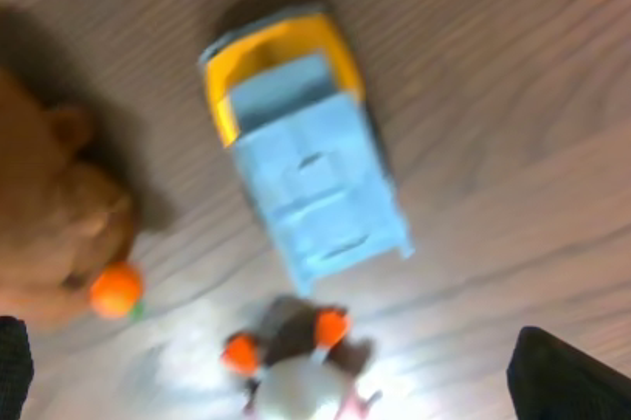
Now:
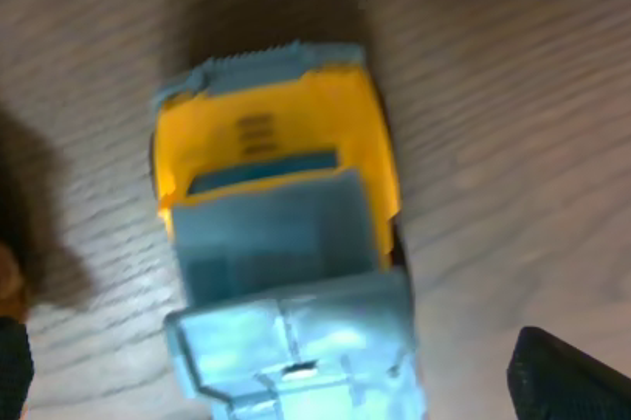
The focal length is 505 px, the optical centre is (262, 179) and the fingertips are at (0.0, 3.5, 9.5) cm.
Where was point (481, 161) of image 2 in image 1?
[420, 73]
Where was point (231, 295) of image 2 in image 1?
[265, 121]
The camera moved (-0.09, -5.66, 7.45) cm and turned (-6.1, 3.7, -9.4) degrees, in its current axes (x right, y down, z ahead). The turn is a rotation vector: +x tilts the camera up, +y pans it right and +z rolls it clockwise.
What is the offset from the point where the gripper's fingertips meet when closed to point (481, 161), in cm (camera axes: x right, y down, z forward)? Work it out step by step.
Match in image 1: (420, 73)
Lens distortion: small
Corrected for the turn = (420, 73) rotated by (6.1, -3.7, 9.4) degrees = (408, 43)
Disparity in y = 43 − 161 = -118 px
Pixels from centre = 43 − 179 = -136 px
Depth = (focal length × move down − pixels from centre × move ahead) / disparity = (505 × (-5.66) − (-136) × 7.45) / (-118) = (-2858.3 − (-1013.2)) / (-118) = -1845.1 / (-118) = 15.6 cm
Right of the camera = (x − centre x) × depth / focal length = (481 − 262) × 15.6 / 505 = 6.8 cm
Down from the camera = (y − centre y) × depth / focal length = (161 − 179) × 15.6 / 505 = -0.6 cm
Offset = (right, down, depth) − fingertips = (6.8, -0.6, 15.6) − (0.0, 3.5, 9.5) = (6.8, -4.1, 6.1) cm
Would closing now pinch that exact spot? no
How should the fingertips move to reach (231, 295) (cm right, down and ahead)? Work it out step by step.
Match in image 1: (265, 121)
Lens distortion: small
Corrected for the turn = (265, 121) rotated by (6.1, -3.7, 9.4) degrees = (246, 64)
Disparity in y = 64 − 295 = -231 px
Pixels from centre = 64 − 179 = -115 px
Depth = (focal length × move down − pixels from centre × move ahead) / disparity = (505 × (-5.66) − (-115) × 7.45) / (-231) = (-2858.3 − (-856.75)) / (-231) = -2001.55 / (-231) = 8.7 cm
Right of the camera = (x − centre x) × depth / focal length = (231 − 262) × 8.7 / 505 = -0.5 cm
Down from the camera = (y − centre y) × depth / focal length = (295 − 179) × 8.7 / 505 = 2.0 cm
Offset = (right, down, depth) − fingertips = (-0.5, 2.0, 8.7) − (0.0, 3.5, 9.5) = (-0.5, -1.5, -0.8) cm
Would closing now pinch that exact spot? maybe
